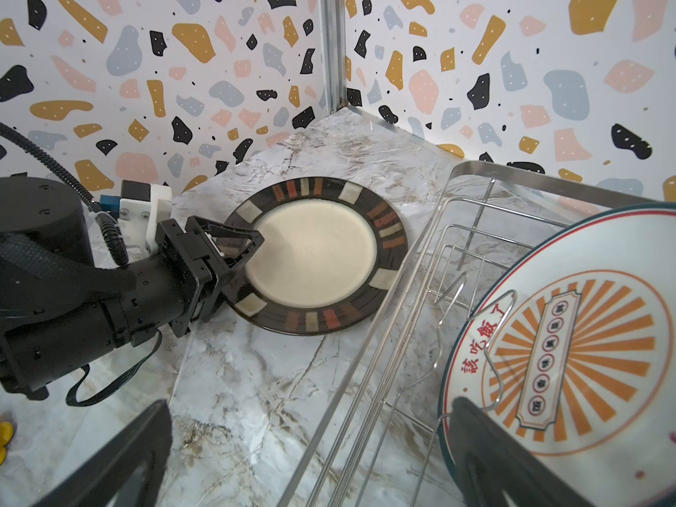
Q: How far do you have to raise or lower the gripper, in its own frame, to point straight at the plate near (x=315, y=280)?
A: 8.3 centimetres down
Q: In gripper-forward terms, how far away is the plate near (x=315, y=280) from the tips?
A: 20.9 centimetres
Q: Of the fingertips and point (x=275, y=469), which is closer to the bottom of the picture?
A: point (x=275, y=469)
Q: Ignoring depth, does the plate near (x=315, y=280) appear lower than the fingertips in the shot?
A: no
